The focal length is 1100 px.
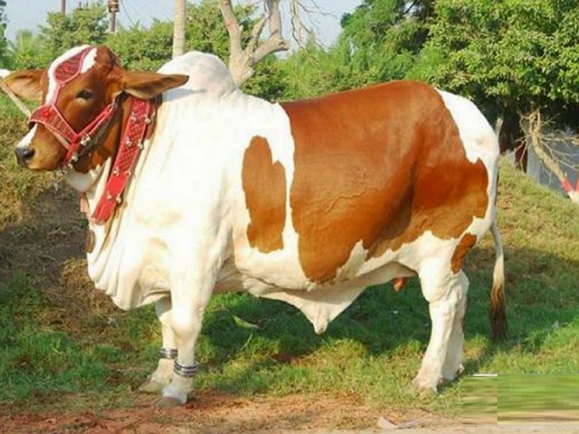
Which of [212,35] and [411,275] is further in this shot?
[212,35]

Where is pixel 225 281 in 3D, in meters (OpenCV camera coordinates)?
(-0.38, 0.39, 6.63)

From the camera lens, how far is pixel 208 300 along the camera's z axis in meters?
6.37

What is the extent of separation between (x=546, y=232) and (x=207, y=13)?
11.1m

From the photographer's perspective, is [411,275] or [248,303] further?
[248,303]

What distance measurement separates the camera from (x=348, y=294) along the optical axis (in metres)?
7.11

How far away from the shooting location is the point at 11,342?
25.3 ft

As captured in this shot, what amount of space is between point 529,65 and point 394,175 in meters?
13.0

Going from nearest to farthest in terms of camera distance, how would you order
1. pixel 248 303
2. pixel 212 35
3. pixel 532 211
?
pixel 248 303, pixel 532 211, pixel 212 35

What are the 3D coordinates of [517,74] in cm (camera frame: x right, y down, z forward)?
(395, -246, 1909)

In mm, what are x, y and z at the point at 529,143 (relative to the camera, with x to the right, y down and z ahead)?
(4892, -1505, 22480)

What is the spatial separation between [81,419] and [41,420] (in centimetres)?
24

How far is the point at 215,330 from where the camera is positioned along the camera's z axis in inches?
323

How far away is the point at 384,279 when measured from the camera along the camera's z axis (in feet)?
23.5

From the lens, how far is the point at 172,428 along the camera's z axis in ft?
18.9

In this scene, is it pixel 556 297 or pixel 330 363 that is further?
pixel 556 297

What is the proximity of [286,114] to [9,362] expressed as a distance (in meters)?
2.46

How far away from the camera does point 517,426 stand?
5.62 metres

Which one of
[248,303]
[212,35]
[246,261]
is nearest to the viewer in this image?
[246,261]

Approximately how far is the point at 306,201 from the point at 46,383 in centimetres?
199

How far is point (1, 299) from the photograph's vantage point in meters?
8.27

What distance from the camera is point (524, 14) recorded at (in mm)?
18906

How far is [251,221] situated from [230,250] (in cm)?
21
